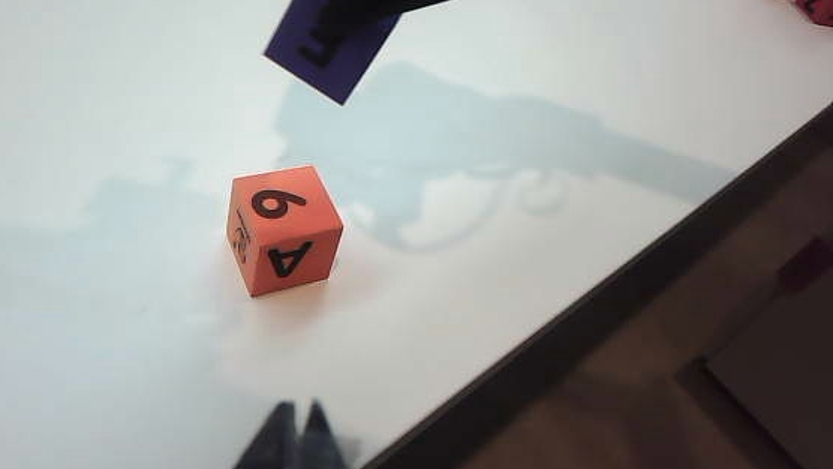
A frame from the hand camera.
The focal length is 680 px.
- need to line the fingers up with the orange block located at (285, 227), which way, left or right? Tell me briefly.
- Hmm, left.
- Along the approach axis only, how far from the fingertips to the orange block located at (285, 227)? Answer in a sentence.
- The orange block located at (285, 227) is 24.7cm ahead.
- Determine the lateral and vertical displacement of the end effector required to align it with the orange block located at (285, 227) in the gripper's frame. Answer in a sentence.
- You'd move 3.8cm to the left and 13.8cm down.
